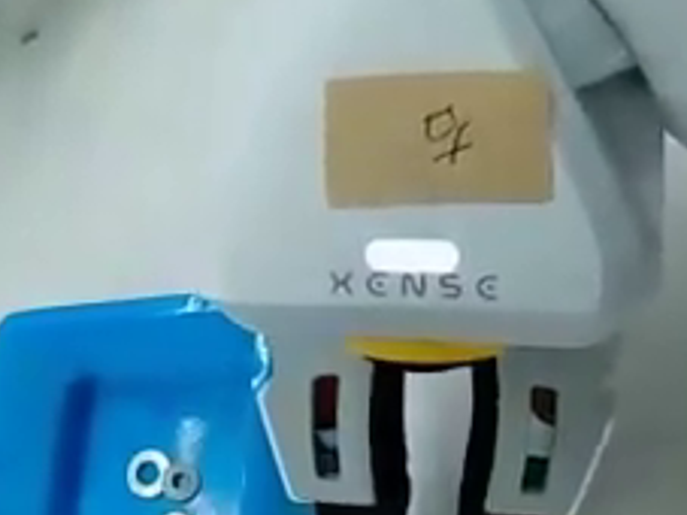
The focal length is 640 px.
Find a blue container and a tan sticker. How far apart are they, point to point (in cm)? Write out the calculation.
Blue container: at (95, 386), depth: about 25.7 cm
Tan sticker: at (416, 137), depth: about 6.5 cm
Offset in the image plane: about 14.3 cm
Depth offset = 25.7 - 6.5 = 19.2 cm
Total distance = sqrt(offset in the image plane^2 + depth offset^2) = sqrt(14.3^2 + 19.2^2) = 23.9 cm
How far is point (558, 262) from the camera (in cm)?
6.7
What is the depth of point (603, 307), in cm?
6.9
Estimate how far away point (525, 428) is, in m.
0.146
